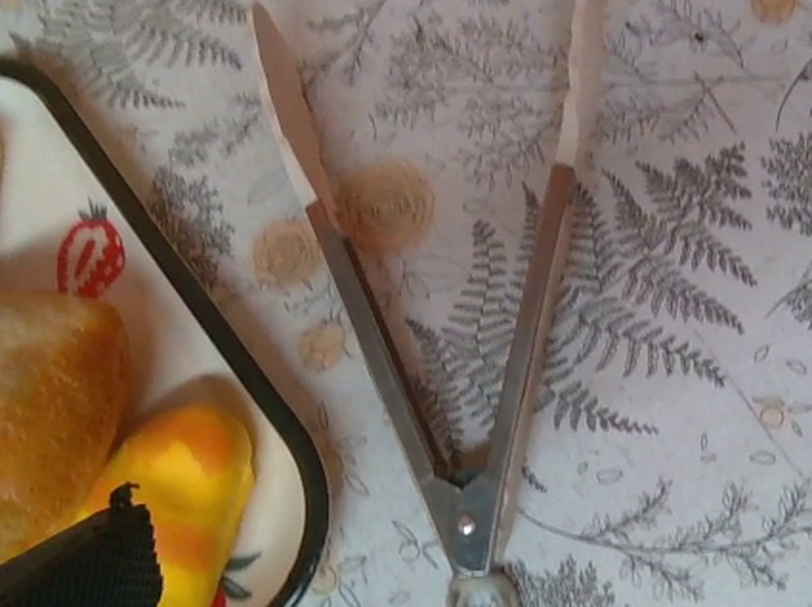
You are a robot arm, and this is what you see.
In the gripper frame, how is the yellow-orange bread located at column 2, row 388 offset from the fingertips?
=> left by 144 mm, down by 50 mm, forward by 105 mm
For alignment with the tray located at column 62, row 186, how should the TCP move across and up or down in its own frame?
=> left by 178 mm, down by 26 mm
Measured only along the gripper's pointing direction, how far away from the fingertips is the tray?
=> about 216 mm
